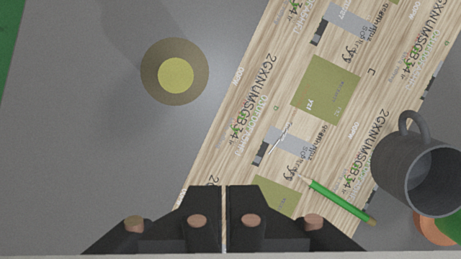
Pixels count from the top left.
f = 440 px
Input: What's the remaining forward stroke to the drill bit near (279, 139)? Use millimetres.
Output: 398 millimetres ahead.
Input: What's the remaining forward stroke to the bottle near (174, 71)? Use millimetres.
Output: 250 millimetres ahead.
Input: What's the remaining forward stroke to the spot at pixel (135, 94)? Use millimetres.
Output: 393 millimetres ahead.
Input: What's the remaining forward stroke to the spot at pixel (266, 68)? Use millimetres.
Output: 417 millimetres ahead.
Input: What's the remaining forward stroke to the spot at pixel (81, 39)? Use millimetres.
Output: 400 millimetres ahead.
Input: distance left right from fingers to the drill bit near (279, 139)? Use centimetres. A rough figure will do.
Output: From here, 7 centimetres to the right.
